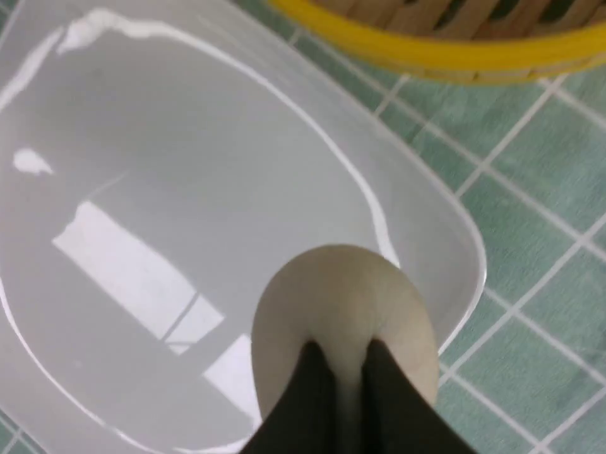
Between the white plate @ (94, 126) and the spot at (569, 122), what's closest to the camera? That would be the spot at (569, 122).
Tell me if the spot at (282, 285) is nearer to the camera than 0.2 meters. yes
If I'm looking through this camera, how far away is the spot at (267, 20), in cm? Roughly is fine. Approximately 24 centimeters.
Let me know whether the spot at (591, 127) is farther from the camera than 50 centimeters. no
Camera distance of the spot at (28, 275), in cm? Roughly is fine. About 30 centimeters from the camera.
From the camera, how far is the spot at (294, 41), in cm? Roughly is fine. It's 24 centimeters away.
